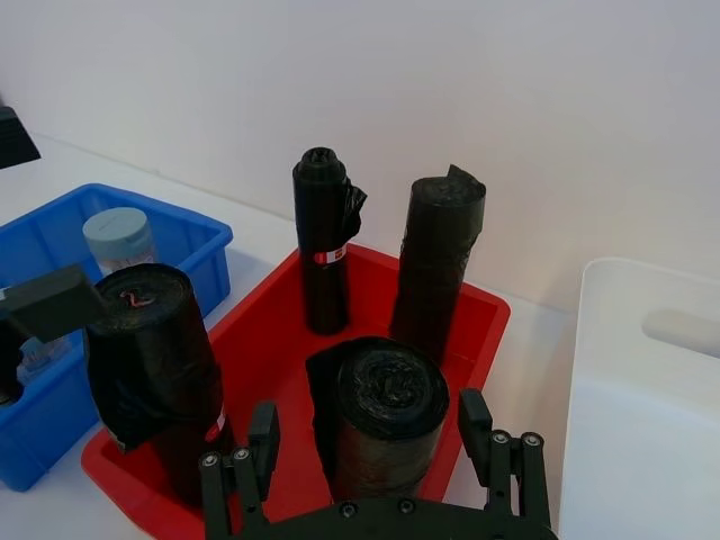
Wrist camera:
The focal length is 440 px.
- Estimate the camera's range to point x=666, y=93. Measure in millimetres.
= 299
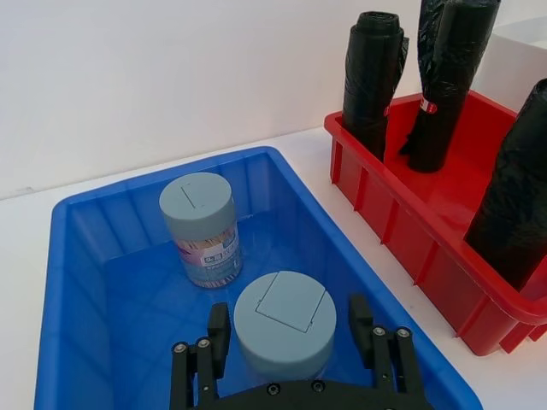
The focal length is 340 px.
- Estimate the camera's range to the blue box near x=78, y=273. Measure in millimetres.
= 215
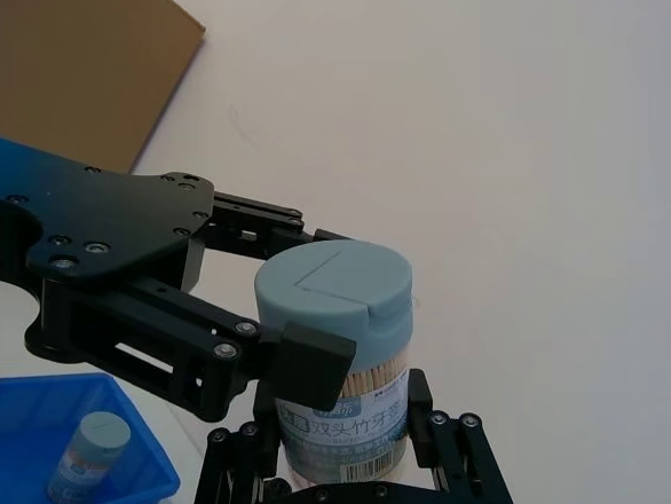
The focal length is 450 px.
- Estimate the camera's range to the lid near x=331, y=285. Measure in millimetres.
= 117
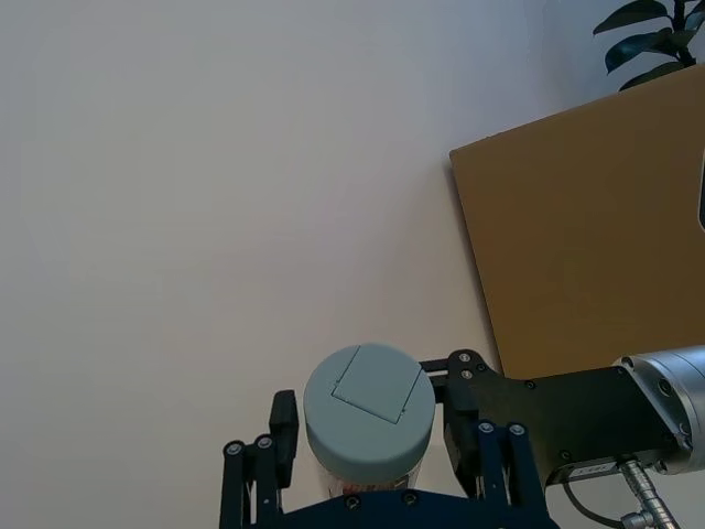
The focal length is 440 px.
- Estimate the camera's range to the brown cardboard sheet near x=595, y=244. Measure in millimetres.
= 736
